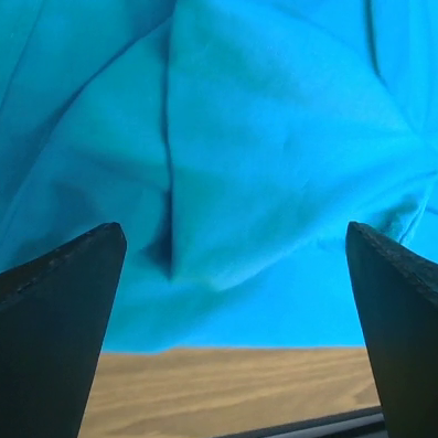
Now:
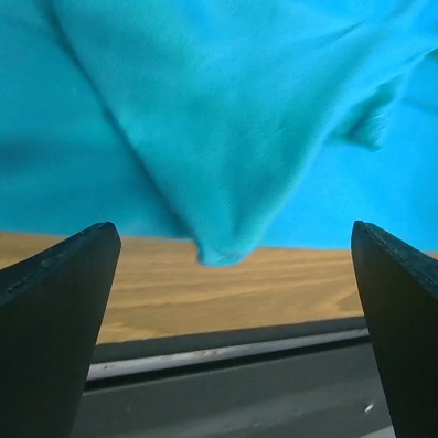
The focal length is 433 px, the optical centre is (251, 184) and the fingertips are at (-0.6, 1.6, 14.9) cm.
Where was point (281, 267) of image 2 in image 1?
[309, 367]
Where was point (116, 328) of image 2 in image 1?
[154, 437]
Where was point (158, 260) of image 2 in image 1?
[199, 370]
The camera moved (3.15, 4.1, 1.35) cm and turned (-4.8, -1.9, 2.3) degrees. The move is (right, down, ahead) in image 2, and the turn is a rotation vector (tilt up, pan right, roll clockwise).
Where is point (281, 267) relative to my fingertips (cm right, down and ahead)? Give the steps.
Match in image 1: (309, 367)
Lens distortion: small
Without the rotation = (309, 367) rotated by (4.8, 1.9, -2.3) degrees = (328, 324)
Shift in y = 324 − 267 = 57 px
Pixels from centre = 324 − 184 = 140 px
Depth = (focal length × move down − pixels from centre × move ahead) ÷ shift = (433 × 4.1 − 140 × 1.35) ÷ 57 = (1775.3 − 189) ÷ 57 = 1586.3 ÷ 57 = 27.8 cm
Right of the camera = (x − centre x) × depth ÷ focal length = (281 − 251) × 27.8 ÷ 433 = 1.9 cm
Down from the camera = (y − centre y) × depth ÷ focal length = (267 − 184) × 27.8 ÷ 433 = 5.3 cm
Offset = (right, down, depth) − fingertips = (1.9, 5.3, 27.8) − (-0.6, 1.6, 14.9) = (2.5, 3.7, 12.9) cm
Would closing now pinch that exact spot? no
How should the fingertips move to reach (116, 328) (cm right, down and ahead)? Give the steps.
Match in image 1: (154, 437)
Lens distortion: small
Without the rotation = (154, 437) rotated by (4.8, 1.9, -2.3) degrees = (182, 392)
Shift in x = 182 − 116 = 66 px
Pixels from centre = 182 − 251 = -69 px
Depth = (focal length × move right − pixels from centre × move ahead) ÷ shift = (433 × 3.15 − (-69) × 1.35) ÷ 66 = (1363.95 − (-93.15)) ÷ 66 = 1457.1 ÷ 66 = 22.1 cm
Right of the camera = (x − centre x) × depth ÷ focal length = (116 − 251) × 22.1 ÷ 433 = -6.9 cm
Down from the camera = (y − centre y) × depth ÷ focal length = (328 − 184) × 22.1 ÷ 433 = 7.3 cm
Offset = (right, down, depth) − fingertips = (-6.9, 7.3, 22.1) − (-0.6, 1.6, 14.9) = (-6.3, 5.7, 7.2) cm
Would closing now pinch that exact spot? no
